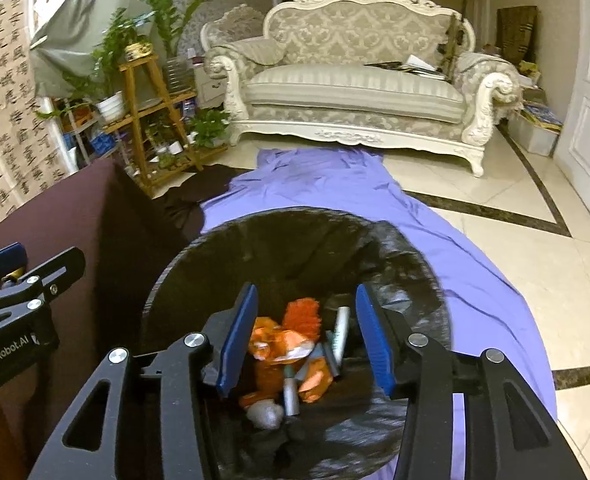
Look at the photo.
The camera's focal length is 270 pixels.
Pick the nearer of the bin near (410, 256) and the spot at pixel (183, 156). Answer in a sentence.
From the camera's viewpoint, the closer of the bin near (410, 256) and the spot at pixel (183, 156) is the bin near (410, 256).

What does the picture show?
A gripper with two blue-padded fingers is held over a round container lined with a black bag with some orange and white items inside, in a room with an ornate sofa.

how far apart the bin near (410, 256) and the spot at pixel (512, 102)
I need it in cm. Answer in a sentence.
The actual distance between the bin near (410, 256) and the spot at pixel (512, 102) is close to 144.6 cm.

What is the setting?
It is an indoor room with a pale tiled floor, partly covered by a purple cloth.

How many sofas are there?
One sofa

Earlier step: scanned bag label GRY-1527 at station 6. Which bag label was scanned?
GRY-1527

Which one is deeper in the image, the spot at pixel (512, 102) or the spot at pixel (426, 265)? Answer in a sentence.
When the spot at pixel (426, 265) and the spot at pixel (512, 102) are compared by camera distance, the farther is the spot at pixel (512, 102).

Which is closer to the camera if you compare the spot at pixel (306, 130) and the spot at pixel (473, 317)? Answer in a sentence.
Looking at the spot at pixel (306, 130) and the spot at pixel (473, 317), the camera sits closer to the spot at pixel (473, 317).

